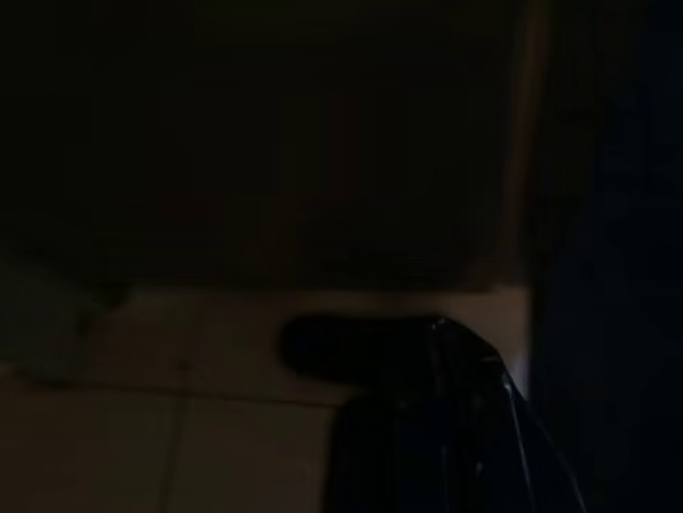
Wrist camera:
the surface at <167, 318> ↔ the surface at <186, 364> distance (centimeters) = 7
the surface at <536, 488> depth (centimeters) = 7
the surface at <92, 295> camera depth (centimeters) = 82
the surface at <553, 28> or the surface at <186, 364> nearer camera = surface at <553, 28>
